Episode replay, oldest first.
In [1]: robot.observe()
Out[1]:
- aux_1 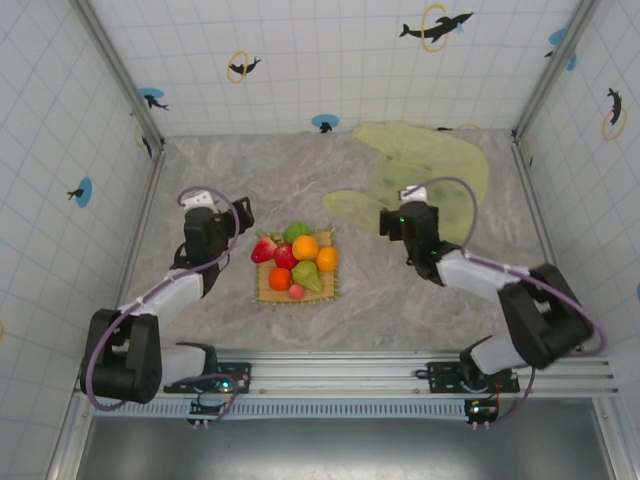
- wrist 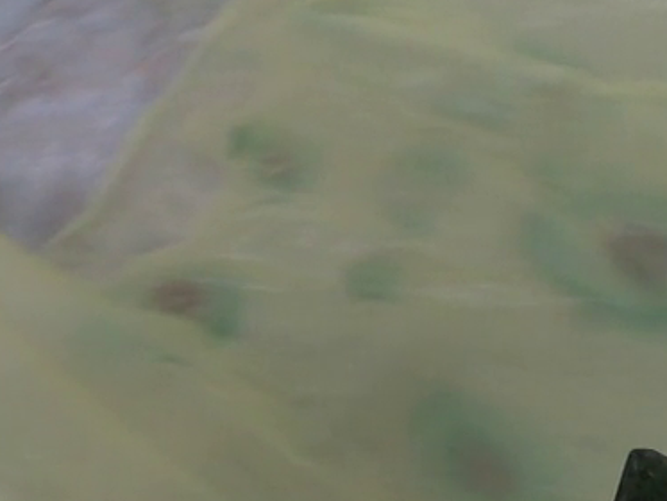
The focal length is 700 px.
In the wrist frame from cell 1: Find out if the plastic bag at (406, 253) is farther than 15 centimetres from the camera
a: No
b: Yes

b

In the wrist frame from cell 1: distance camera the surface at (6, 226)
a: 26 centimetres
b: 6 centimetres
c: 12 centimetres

a

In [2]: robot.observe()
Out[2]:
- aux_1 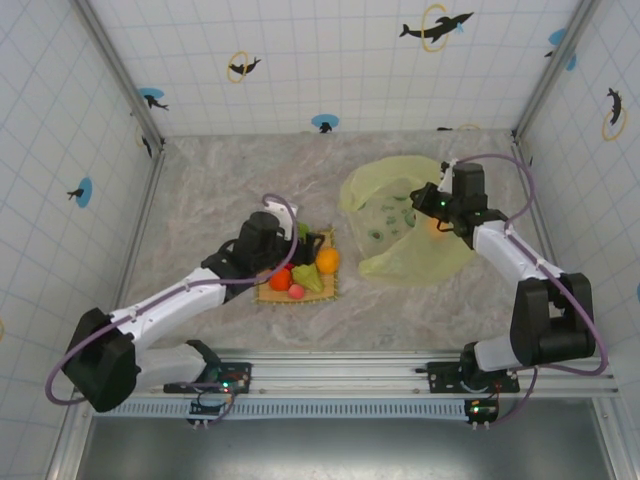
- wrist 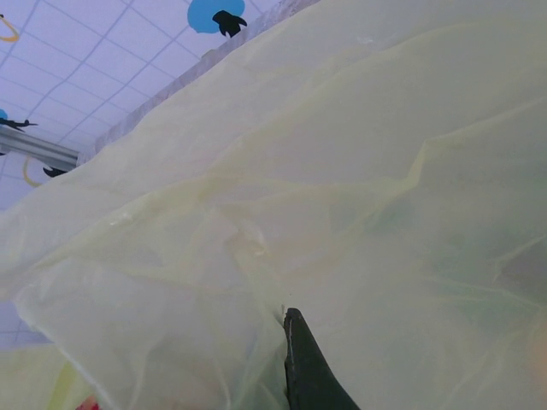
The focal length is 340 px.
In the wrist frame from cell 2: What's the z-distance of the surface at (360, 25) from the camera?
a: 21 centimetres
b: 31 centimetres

b

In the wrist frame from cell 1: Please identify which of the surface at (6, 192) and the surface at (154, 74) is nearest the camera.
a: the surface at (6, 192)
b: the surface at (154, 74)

a

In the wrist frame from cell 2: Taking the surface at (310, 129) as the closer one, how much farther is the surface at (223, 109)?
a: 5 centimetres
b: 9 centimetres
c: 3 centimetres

b

